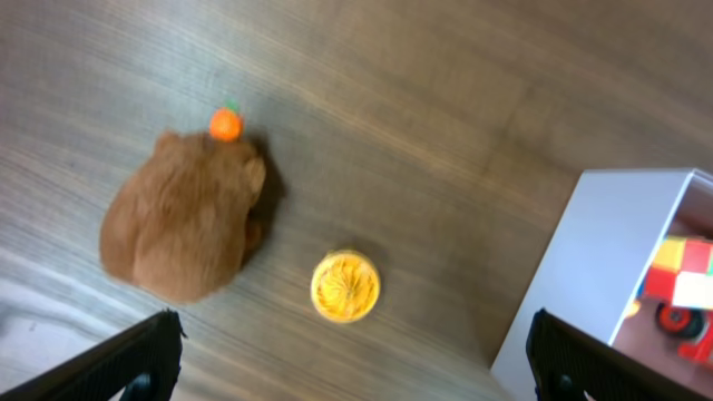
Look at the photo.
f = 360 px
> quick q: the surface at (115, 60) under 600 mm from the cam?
Yes
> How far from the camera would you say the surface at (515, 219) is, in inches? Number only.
12.0
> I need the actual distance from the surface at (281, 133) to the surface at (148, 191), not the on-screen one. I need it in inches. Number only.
4.4
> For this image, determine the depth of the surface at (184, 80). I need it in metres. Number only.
0.270
